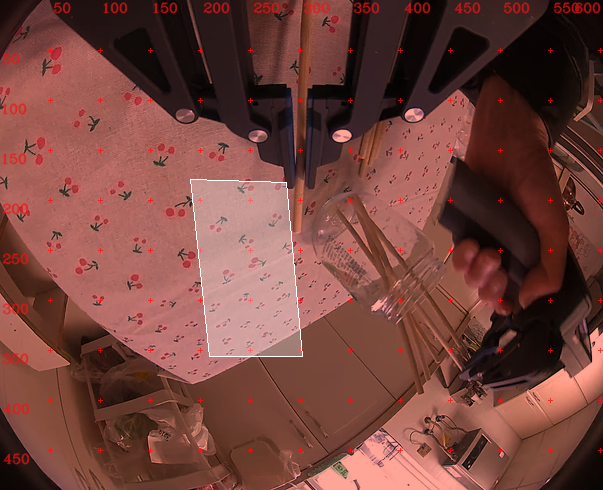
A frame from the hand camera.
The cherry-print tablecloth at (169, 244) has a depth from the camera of 6 in.
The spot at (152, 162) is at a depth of 4 in.
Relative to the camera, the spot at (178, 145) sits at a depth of 4 in.
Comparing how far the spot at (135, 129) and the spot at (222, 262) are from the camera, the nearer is the spot at (135, 129).
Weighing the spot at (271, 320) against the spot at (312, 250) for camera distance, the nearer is the spot at (312, 250).
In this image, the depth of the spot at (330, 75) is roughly 5 in.
